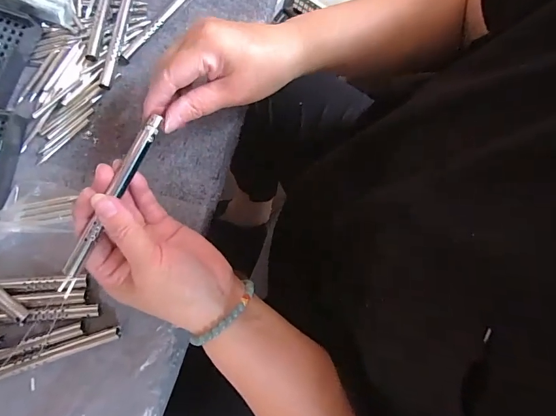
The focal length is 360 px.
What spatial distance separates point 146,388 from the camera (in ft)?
0.971

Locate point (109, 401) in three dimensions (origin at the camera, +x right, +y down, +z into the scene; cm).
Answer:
(-13.7, 15.3, 28.8)

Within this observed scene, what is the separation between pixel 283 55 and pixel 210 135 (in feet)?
0.344

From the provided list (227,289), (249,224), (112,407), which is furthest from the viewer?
(249,224)

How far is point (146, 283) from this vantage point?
0.738 feet

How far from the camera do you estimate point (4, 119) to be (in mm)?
284

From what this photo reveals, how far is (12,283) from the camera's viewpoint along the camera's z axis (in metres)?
0.279

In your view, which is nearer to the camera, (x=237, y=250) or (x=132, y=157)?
(x=132, y=157)

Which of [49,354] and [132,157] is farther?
[49,354]

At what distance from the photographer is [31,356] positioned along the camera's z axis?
27.5 cm

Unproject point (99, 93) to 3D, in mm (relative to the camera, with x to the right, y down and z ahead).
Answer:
(-166, -106, 307)

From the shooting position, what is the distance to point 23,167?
291 millimetres

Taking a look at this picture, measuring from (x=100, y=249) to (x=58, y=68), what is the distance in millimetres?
192

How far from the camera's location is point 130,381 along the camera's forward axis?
293 mm

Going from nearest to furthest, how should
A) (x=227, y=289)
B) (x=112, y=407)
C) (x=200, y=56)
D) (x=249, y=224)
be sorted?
(x=200, y=56)
(x=227, y=289)
(x=112, y=407)
(x=249, y=224)

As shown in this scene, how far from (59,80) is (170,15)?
12.3 cm

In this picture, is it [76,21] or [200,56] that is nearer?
[200,56]

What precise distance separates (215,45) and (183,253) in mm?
139

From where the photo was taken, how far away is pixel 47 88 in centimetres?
30.1

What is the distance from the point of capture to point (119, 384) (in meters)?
0.292

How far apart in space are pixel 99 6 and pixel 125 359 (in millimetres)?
326

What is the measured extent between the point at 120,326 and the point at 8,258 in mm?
113

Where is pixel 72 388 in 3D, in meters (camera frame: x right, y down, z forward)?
(-0.168, 0.146, 0.288)
